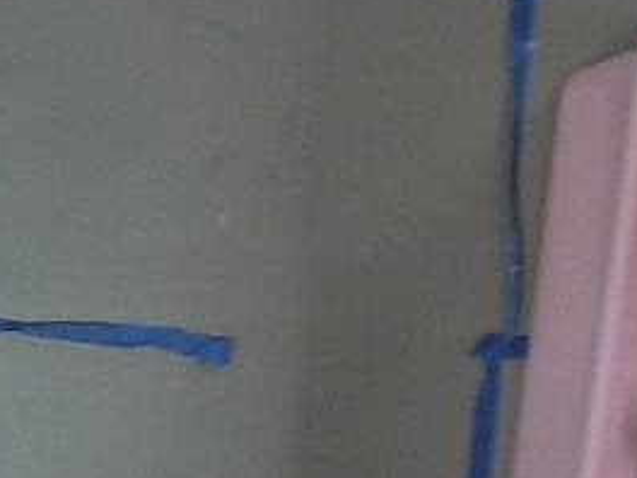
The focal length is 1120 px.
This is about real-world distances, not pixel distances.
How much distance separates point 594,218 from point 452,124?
83 mm

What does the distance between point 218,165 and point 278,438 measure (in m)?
0.109

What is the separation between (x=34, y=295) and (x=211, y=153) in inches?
3.43

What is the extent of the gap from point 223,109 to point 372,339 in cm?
10.6

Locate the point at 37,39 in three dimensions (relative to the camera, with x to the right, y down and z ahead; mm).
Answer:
(-106, -75, 415)

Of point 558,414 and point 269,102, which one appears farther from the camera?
point 269,102

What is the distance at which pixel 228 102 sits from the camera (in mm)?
424

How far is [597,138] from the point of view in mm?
378

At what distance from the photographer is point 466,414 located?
44.4 centimetres

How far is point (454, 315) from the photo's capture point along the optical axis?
440 mm

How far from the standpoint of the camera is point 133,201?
425mm

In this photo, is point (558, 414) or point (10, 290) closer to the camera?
point (558, 414)

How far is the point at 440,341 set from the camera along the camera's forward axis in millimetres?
440

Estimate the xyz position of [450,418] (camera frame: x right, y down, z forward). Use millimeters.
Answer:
(51, 71, 444)

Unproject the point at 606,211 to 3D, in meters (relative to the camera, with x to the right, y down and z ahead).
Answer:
(0.090, -0.009, 0.358)

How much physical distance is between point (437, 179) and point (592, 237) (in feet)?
0.264

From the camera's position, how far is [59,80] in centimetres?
41.8

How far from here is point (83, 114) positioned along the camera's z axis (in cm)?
42.0

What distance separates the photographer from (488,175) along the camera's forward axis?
1.429ft

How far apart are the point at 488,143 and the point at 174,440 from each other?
167 millimetres
